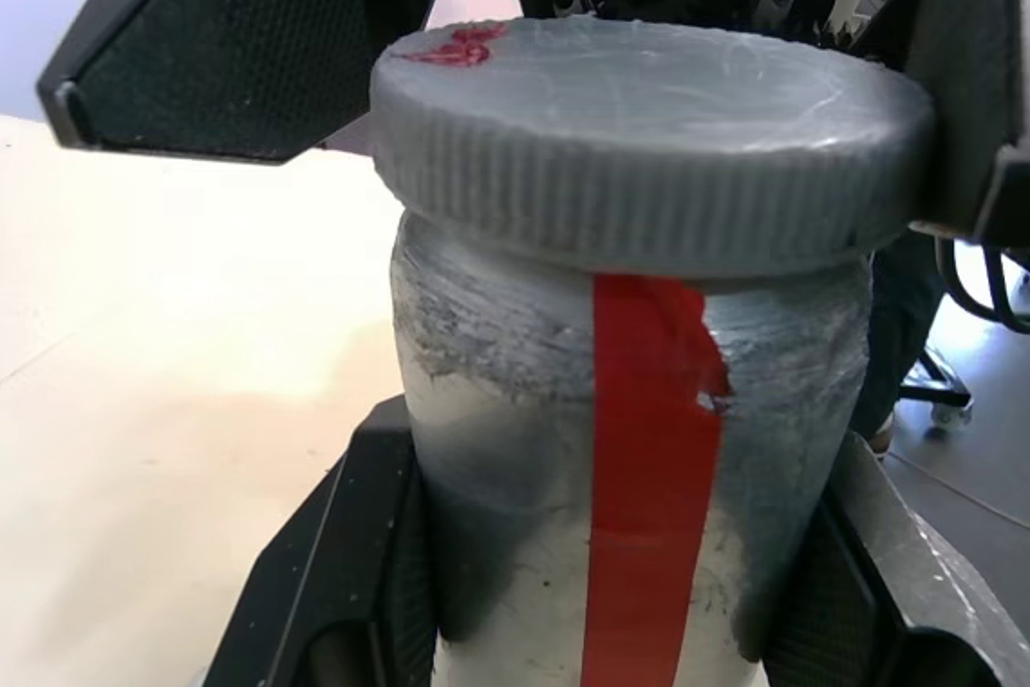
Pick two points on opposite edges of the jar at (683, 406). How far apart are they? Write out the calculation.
Actual size ≈ 4.0 cm
Endpoints: (407, 406), (852, 406)
Size in the image = 852 - 407 = 445 px
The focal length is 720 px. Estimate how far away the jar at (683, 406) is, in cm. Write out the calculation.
Depth = focal length * actual size / size in the image = 720 * 4.0 / 445 = 6.5 cm
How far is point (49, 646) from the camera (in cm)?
20.8
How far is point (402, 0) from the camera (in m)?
0.082
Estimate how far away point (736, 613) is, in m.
0.069
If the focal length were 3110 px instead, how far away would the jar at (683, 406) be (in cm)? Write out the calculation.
Depth = focal length * actual size / size in the image = 3110 * 4.0 / 445 = 28.0 cm
